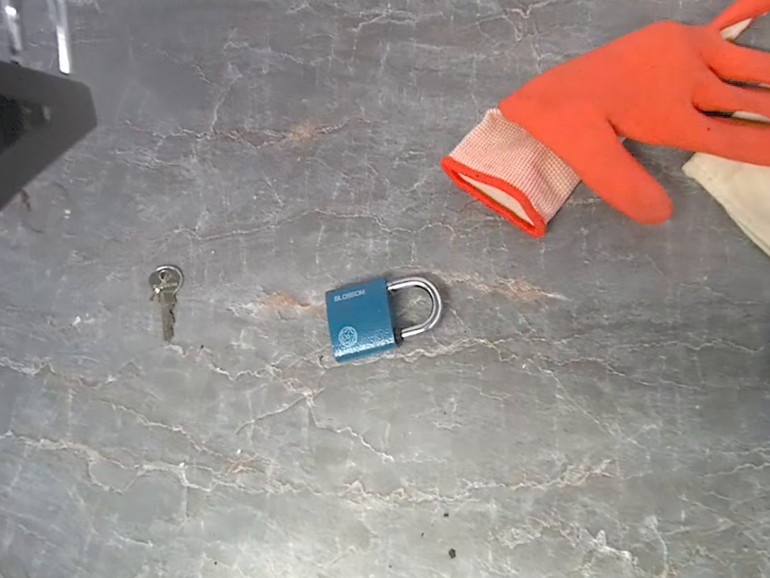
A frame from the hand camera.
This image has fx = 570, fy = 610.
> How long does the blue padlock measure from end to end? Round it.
~6 cm
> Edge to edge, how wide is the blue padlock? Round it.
~4 cm
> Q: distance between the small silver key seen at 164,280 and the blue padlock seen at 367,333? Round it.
~14 cm
